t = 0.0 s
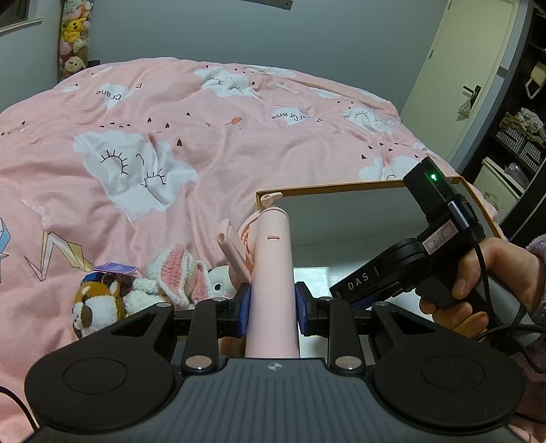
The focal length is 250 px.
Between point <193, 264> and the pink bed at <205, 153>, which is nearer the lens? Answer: point <193, 264>
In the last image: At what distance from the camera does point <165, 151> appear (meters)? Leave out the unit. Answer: 0.400
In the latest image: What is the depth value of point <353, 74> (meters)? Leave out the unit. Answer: 1.948
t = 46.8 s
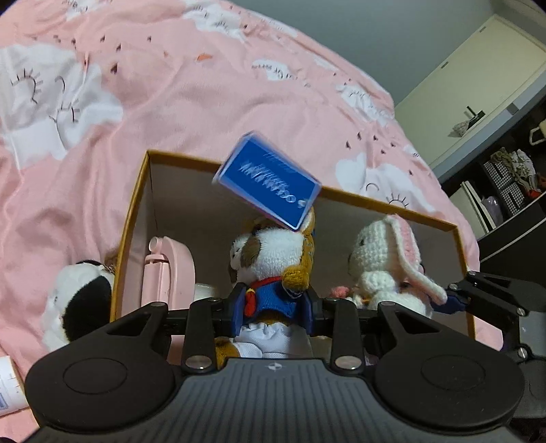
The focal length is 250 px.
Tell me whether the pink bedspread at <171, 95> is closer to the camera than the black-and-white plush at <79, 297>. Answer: No.
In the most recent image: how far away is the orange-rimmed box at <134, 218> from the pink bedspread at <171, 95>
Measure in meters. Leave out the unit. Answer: 0.206
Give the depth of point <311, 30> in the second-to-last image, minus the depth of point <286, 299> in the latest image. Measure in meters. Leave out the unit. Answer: 1.486
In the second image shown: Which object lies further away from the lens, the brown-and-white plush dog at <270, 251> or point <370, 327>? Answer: brown-and-white plush dog at <270, 251>
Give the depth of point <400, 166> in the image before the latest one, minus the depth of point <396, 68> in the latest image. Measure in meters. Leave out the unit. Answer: -1.282
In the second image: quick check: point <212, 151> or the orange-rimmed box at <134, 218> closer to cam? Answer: orange-rimmed box at <134, 218>
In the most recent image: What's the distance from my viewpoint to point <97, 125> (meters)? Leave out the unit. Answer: 0.217
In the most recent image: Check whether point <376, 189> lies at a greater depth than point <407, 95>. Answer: No.
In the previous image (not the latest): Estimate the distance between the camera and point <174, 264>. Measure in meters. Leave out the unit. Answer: 0.239
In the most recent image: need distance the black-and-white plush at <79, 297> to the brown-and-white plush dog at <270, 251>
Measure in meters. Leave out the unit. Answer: 0.115
